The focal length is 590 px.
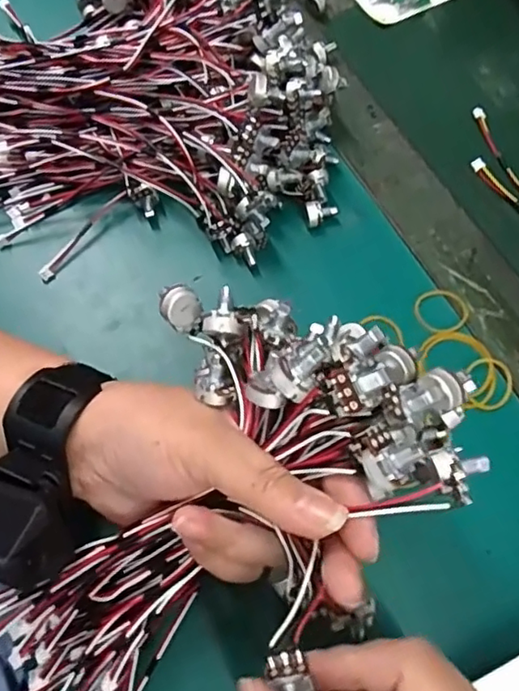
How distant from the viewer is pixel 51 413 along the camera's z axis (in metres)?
0.25

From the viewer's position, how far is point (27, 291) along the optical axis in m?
0.37

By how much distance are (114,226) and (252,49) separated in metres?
0.14

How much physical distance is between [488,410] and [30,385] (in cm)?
25.2

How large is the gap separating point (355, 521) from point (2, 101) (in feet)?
1.06

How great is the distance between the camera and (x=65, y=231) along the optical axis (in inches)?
15.39

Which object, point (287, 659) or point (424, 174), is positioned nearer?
point (287, 659)

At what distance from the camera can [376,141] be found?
0.41 metres

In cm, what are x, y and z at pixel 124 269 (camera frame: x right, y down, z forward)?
(-8.6, -4.8, 36.7)

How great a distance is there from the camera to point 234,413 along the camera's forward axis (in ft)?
0.79

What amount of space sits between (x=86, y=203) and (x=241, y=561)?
256 mm

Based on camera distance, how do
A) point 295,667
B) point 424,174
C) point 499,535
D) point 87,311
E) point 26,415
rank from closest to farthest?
1. point 295,667
2. point 26,415
3. point 499,535
4. point 87,311
5. point 424,174

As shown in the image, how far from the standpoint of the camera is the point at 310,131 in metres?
0.36

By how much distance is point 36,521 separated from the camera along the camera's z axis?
225mm

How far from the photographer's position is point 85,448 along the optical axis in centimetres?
24.7

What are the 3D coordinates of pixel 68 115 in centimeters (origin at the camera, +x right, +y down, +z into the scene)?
(-11.9, -14.3, 35.8)

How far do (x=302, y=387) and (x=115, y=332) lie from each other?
0.18 meters

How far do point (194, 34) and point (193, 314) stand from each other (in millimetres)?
192

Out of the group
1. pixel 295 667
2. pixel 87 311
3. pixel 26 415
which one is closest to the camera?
pixel 295 667

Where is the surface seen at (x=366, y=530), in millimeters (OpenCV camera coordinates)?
(37, 64, 209)

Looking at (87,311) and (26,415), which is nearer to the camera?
(26,415)

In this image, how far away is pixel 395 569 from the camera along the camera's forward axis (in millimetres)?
328

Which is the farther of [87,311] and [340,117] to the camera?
[340,117]
